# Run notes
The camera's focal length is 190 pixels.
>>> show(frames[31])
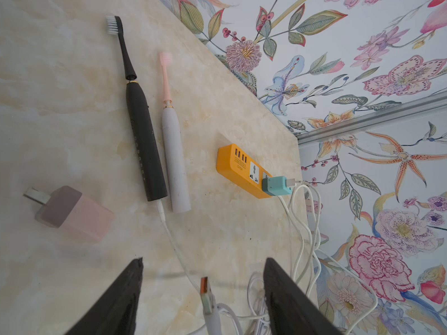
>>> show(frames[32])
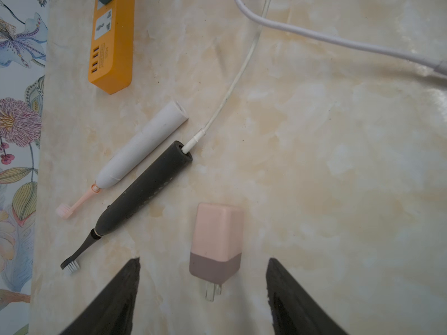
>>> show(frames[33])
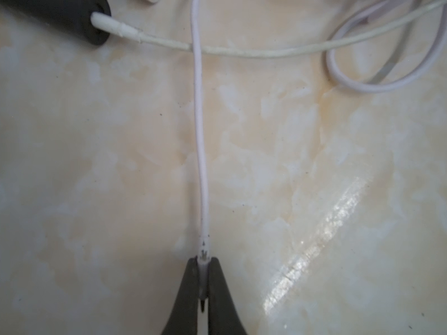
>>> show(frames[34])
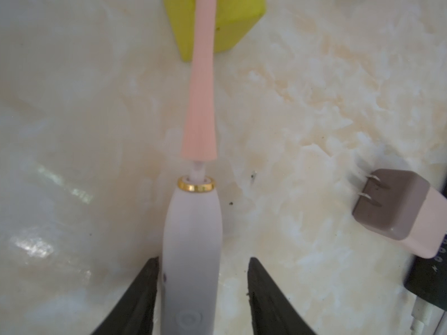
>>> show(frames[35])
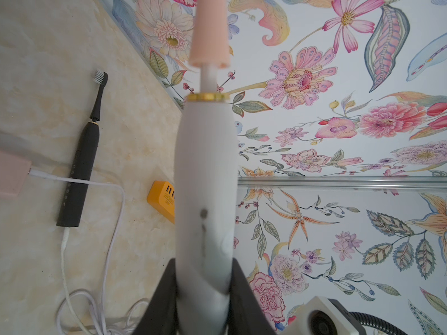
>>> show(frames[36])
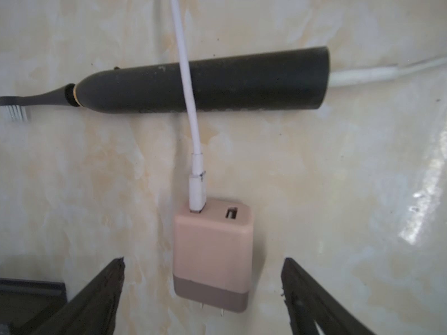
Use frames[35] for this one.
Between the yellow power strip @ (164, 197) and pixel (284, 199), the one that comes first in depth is the yellow power strip @ (164, 197).
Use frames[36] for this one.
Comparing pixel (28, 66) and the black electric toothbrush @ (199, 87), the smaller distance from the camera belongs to the black electric toothbrush @ (199, 87).
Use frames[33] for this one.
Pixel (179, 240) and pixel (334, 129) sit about 4.1 in from each other.
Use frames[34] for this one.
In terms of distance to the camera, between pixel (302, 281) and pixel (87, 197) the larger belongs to pixel (302, 281).
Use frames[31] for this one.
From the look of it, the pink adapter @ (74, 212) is 5.1 in from the camera.
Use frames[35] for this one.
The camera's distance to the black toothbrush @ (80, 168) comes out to 9.1 in.
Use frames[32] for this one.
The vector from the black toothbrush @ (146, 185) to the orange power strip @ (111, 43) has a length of 7.2 in.
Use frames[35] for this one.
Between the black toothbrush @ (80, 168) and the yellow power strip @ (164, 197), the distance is 6.6 in.
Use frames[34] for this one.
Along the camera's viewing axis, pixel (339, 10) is 4.7 in out.
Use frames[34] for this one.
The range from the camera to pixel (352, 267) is 6.2 in.
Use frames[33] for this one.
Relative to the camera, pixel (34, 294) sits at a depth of 3.6 in.
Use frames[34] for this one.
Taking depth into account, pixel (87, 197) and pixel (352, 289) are 7.7 in apart.
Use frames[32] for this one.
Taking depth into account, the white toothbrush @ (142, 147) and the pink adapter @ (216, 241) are 4.9 in apart.
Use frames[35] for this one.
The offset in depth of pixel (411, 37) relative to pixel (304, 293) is -14.0 in.
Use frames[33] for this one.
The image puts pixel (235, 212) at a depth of 4.1 in.
